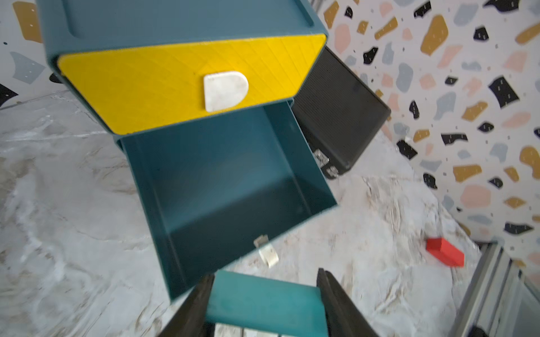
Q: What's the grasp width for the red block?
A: I'd put it at 3.9 centimeters.
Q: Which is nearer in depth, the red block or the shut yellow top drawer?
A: Looks like the shut yellow top drawer.
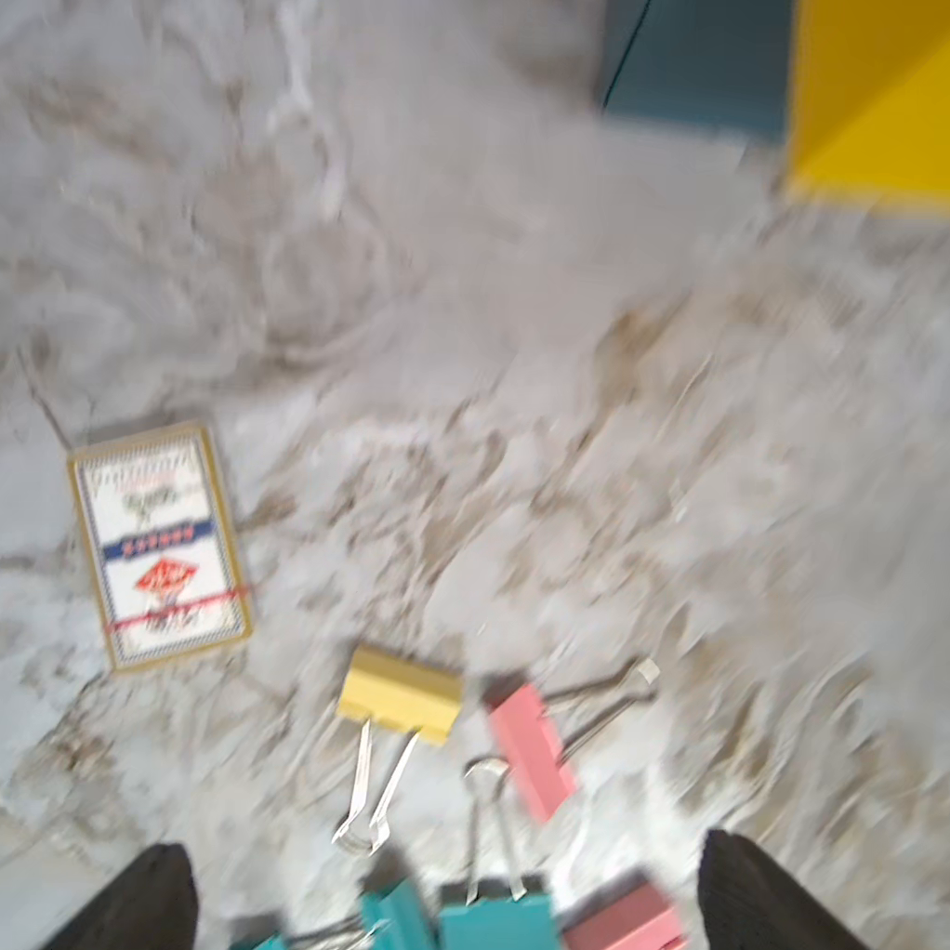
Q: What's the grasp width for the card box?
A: I'd put it at 5.8 centimeters.
